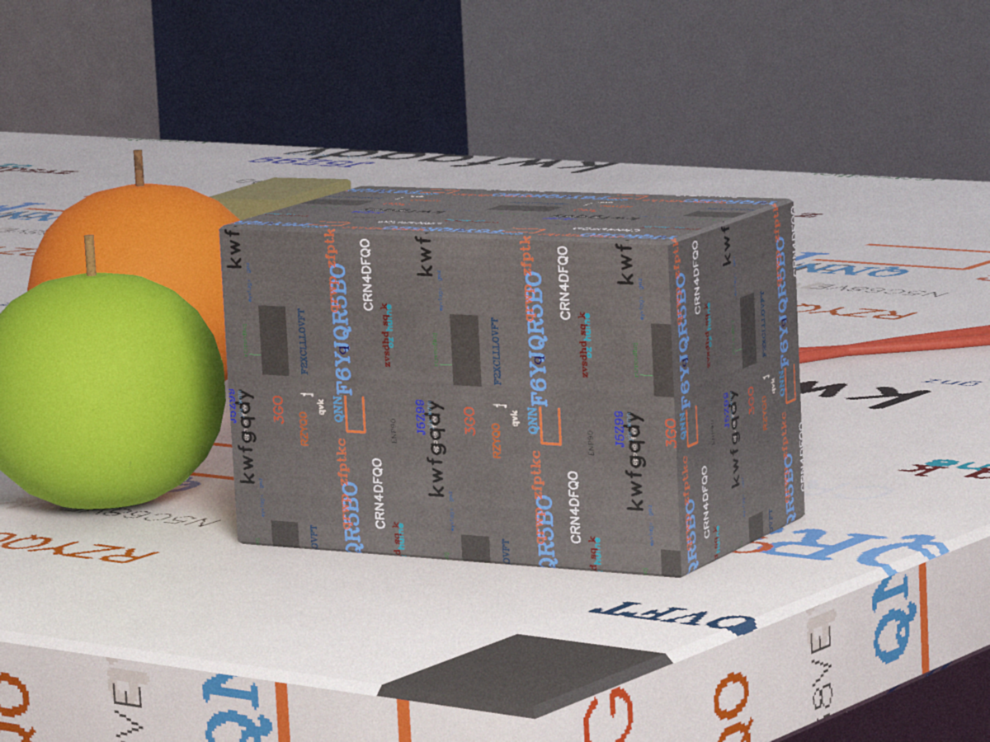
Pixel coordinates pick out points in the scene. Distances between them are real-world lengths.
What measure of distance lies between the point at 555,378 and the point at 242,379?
0.279 feet

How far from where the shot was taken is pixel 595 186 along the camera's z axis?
1615 millimetres

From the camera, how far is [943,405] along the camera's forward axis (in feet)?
3.85

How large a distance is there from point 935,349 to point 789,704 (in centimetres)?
31.0

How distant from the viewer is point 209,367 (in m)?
1.08

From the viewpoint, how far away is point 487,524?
1010 millimetres

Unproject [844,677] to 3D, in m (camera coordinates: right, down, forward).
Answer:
(0.079, 0.069, 0.977)

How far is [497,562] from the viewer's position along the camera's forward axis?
3.318 ft

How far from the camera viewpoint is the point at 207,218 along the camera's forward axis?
3.968 feet

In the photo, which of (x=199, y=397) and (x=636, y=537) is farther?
(x=199, y=397)

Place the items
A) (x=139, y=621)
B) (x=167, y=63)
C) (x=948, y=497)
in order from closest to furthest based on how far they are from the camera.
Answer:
(x=139, y=621), (x=948, y=497), (x=167, y=63)

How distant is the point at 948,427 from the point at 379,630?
241mm

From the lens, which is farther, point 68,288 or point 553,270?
point 68,288

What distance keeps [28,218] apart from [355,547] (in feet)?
1.98

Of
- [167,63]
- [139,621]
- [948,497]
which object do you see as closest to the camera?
[139,621]

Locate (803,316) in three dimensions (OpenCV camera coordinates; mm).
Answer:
(93, -16, 1318)

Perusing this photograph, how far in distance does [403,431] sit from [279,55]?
2973mm

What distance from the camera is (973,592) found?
1020 mm

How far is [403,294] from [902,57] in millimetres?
4547

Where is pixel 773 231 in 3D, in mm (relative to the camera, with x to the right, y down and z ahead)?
(65, -33, 1021)

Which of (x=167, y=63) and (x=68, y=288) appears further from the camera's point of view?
(x=167, y=63)

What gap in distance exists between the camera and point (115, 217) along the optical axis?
3.948 ft

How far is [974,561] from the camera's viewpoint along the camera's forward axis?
1.02 metres
